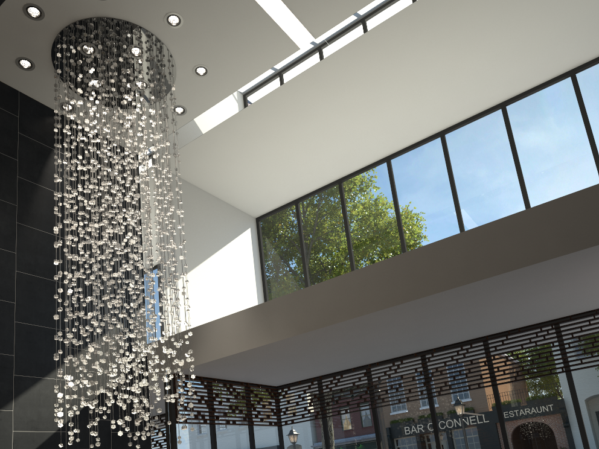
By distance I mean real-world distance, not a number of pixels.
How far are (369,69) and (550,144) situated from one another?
2.54m

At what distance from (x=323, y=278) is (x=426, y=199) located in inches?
78.2

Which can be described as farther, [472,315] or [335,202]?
[335,202]

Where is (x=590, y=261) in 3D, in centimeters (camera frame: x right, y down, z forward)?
(250, 31, 453)

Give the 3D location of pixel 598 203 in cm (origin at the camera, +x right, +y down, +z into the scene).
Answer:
(240, -16, 434)

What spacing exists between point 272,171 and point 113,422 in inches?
199

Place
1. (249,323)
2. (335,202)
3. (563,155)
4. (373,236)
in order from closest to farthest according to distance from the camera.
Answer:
(249,323) < (563,155) < (373,236) < (335,202)

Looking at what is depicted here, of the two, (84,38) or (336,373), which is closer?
(84,38)

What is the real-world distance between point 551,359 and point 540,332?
1.15 ft

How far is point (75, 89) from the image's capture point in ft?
18.1

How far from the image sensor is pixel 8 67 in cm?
621

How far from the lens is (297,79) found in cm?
689

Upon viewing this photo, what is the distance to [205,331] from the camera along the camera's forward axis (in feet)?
21.0

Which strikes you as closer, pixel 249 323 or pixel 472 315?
pixel 472 315

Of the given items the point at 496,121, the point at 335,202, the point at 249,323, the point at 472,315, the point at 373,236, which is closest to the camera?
the point at 472,315

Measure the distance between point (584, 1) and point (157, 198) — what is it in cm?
508

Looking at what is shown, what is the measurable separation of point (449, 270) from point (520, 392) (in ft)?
8.26

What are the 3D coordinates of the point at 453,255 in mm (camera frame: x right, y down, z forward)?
(1422, 287, 4887)

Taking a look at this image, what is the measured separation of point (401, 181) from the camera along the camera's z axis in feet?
27.1

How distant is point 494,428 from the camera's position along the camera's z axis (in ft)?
20.4

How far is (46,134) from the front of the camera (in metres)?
6.56

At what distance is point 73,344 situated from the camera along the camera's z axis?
18.5 ft

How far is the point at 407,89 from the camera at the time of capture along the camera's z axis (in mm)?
7265
